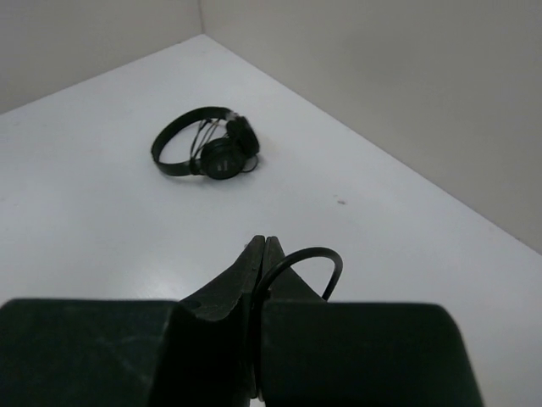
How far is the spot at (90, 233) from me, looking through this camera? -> Maybe 47.7cm.
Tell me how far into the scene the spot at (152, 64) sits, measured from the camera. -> The camera is 73.6cm from the spot at (152, 64).
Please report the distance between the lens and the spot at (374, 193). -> The camera is 53.5cm from the spot at (374, 193).
